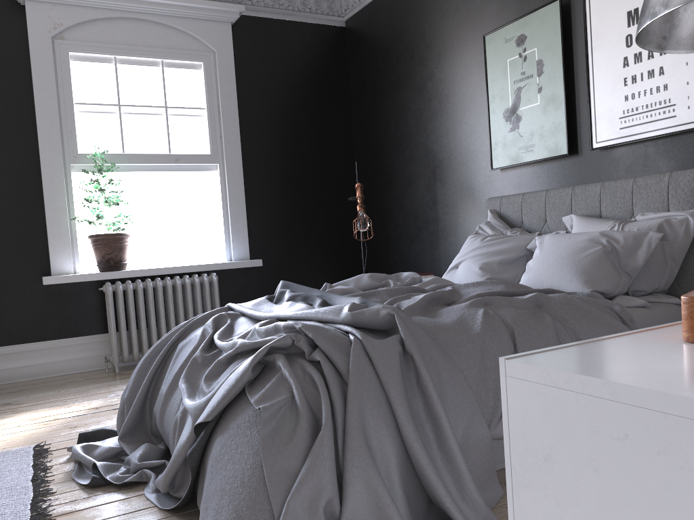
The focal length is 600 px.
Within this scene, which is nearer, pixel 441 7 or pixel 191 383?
pixel 191 383

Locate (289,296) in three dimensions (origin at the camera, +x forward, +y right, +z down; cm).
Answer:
(326, -31, 14)

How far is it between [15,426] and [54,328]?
5.84 feet

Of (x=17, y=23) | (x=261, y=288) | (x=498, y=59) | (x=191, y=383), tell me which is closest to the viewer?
(x=191, y=383)

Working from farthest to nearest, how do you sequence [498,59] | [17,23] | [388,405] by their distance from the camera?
[17,23] → [498,59] → [388,405]

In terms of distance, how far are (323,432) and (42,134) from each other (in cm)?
458

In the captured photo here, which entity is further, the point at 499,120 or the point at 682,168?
the point at 499,120

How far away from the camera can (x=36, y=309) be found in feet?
17.7

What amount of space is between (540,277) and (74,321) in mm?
4204

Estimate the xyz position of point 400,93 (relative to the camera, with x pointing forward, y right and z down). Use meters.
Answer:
(5.98, 0.53, -1.78)

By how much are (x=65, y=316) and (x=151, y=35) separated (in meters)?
2.78

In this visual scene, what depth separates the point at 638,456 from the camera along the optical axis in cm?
56

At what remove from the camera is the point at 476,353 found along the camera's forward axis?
2442mm

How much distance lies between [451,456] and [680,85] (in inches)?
104

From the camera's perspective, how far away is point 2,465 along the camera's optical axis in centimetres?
310

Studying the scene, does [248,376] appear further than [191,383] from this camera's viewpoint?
No

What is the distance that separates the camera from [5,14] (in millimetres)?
5258

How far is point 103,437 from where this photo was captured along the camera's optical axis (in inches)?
132

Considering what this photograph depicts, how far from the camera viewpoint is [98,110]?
18.2 feet

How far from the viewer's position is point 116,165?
5647 millimetres

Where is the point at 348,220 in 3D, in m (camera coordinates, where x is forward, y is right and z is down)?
(6.87, 0.01, -0.59)

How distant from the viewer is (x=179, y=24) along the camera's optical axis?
19.1ft

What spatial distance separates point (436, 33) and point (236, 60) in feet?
6.97
